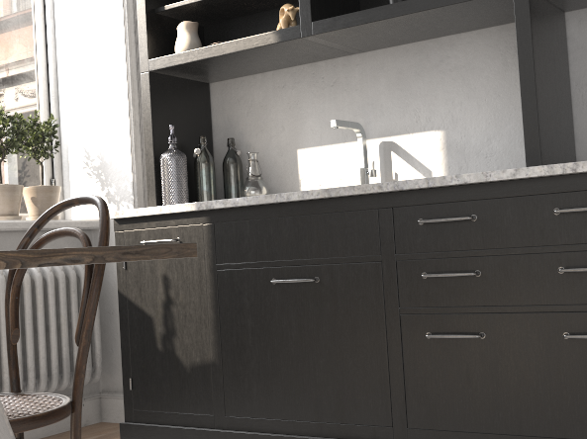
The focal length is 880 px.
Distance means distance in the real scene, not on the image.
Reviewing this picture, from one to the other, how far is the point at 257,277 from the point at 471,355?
817mm

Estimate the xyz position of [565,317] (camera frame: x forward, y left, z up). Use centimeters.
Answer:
(250, -77, -28)

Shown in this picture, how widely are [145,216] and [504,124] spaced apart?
1.39 m

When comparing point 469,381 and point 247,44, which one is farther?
point 247,44

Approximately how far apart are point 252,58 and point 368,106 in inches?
19.8

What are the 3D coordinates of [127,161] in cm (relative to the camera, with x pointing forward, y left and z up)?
(407, 77, 27)

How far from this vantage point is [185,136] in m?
3.80

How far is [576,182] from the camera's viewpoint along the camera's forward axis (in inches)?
97.8

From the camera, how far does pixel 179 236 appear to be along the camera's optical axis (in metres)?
3.28

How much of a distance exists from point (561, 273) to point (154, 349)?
62.3 inches

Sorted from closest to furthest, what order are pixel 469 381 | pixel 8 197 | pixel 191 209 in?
pixel 469 381, pixel 191 209, pixel 8 197

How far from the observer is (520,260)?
2.57m

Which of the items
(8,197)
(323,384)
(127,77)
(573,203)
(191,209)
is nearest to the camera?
(573,203)

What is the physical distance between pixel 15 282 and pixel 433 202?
127 centimetres

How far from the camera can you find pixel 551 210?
252 centimetres

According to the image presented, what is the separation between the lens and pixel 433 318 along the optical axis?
2.73 metres

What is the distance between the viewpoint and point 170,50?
12.3 ft

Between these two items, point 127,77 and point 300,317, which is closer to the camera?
point 300,317

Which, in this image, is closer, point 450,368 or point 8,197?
point 450,368

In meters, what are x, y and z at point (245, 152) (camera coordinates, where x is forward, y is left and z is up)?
(3.87, 0.21, 0.29)

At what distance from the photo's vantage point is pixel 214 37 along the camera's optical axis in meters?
3.92

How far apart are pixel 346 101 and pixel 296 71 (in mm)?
284

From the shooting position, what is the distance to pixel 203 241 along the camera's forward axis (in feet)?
10.6
